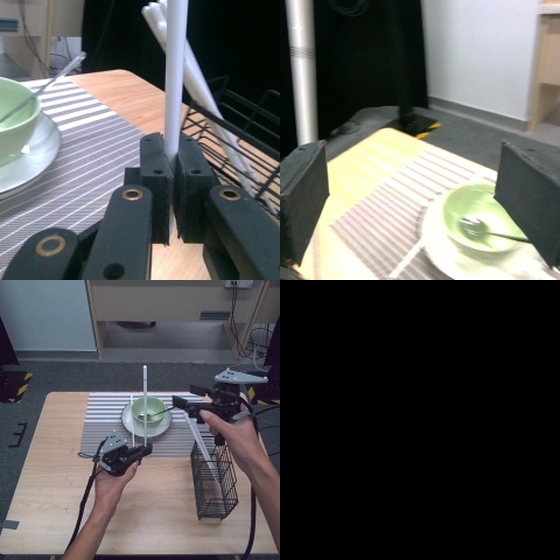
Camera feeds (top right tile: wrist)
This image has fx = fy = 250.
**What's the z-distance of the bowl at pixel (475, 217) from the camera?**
16.4 in

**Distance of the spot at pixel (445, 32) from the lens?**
63.9 in

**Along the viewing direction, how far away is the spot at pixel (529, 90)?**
57.8 in

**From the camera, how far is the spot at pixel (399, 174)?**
22.0 in

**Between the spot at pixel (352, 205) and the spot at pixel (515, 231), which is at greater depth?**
The spot at pixel (352, 205)

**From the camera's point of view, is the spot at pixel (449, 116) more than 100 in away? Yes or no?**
No

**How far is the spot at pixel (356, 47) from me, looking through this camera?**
59.7 in

